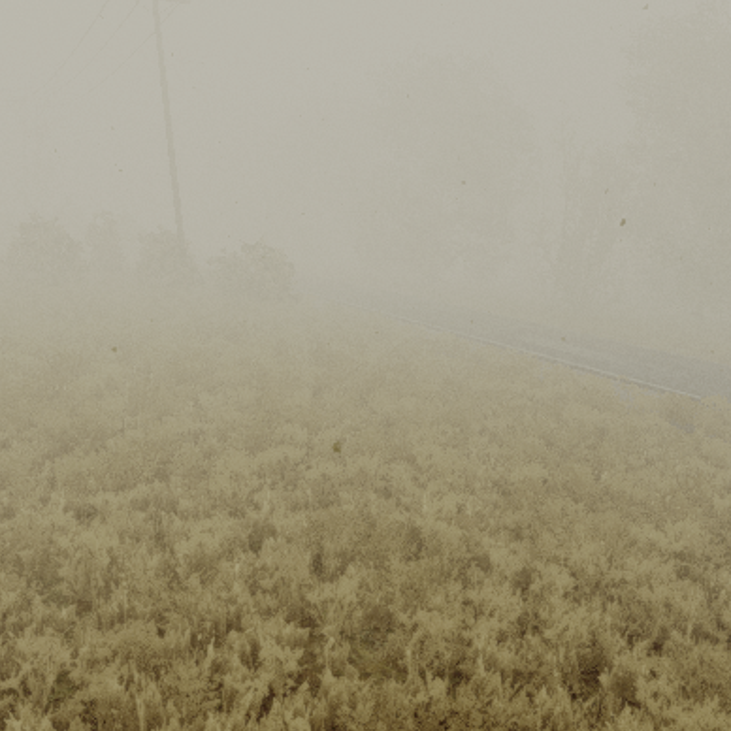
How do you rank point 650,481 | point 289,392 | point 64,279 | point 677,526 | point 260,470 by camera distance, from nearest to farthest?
1. point 677,526
2. point 260,470
3. point 650,481
4. point 289,392
5. point 64,279

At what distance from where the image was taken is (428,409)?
11.5m

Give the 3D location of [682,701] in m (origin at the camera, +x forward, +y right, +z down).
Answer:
(4.63, 2.45, 2.57)

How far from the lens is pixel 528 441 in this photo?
10087mm

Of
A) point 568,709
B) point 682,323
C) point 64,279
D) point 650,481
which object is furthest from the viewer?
point 682,323

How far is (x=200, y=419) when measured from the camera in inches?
444

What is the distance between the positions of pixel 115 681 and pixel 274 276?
21.6 metres

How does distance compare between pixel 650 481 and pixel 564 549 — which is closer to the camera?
pixel 564 549

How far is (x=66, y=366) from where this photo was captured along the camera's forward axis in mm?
12077

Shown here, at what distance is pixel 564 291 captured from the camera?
3253 centimetres

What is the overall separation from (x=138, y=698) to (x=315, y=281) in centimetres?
3433

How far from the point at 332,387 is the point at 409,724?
9.69 metres

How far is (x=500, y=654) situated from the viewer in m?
5.21

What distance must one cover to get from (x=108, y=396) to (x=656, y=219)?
109 feet

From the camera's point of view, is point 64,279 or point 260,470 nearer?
point 260,470

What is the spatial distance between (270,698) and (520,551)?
3028mm

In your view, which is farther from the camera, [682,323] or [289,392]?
[682,323]

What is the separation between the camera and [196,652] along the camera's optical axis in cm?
529

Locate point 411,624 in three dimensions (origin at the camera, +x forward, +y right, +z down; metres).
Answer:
(5.63, 0.44, 2.36)
